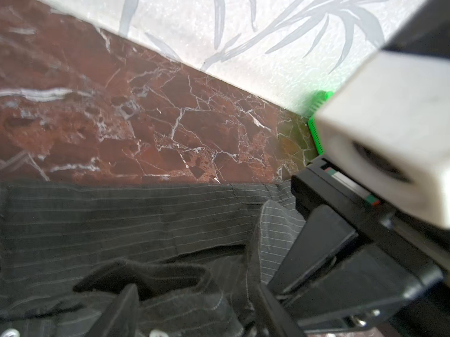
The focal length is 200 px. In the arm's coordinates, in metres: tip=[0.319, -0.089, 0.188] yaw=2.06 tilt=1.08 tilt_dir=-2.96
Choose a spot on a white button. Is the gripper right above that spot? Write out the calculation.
White button: pixel (11, 335)
Where the gripper would land: (113, 304)
Error right in the image ≈ -0.080 m
Error up in the image ≈ -0.021 m
Image right, in the arm's axes = (cos(yaw), sin(yaw)) = (cos(2.06), sin(2.06)) = (-0.470, 0.883)
Image up, in the arm's axes = (-sin(yaw), cos(yaw)) = (-0.883, -0.470)
Move = error right · image right + error up · image up = -0.080 · (-0.470, 0.883) + (-0.021) · (-0.883, -0.470) = (0.056, -0.061) m
New position = tip + move = (0.319, -0.089) + (0.056, -0.061) = (0.375, -0.150) m
Length of the move = √(0.056² + (-0.061)²) = 0.083 m
Lined up (within 0.02 m)? 0.083 ≥ 0.02, so no
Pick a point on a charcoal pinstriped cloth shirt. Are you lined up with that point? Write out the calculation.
Charcoal pinstriped cloth shirt: pixel (194, 241)
Where the gripper would land: (113, 304)
Error right in the image ≈ 0.095 m
Error up in the image ≈ 0.075 m
Image right, in the arm's axes = (cos(yaw), sin(yaw)) = (cos(2.06), sin(2.06)) = (-0.470, 0.883)
Image up, in the arm's axes = (-sin(yaw), cos(yaw)) = (-0.883, -0.470)
Move = error right · image right + error up · image up = 0.095 · (-0.470, 0.883) + 0.075 · (-0.883, -0.470) = (-0.111, 0.049) m
New position = tip + move = (0.319, -0.089) + (-0.111, 0.049) = (0.208, -0.040) m
Length of the move = √((-0.111)² + 0.049²) = 0.121 m
Lined up (within 0.02 m)? 0.121 ≥ 0.02, so no
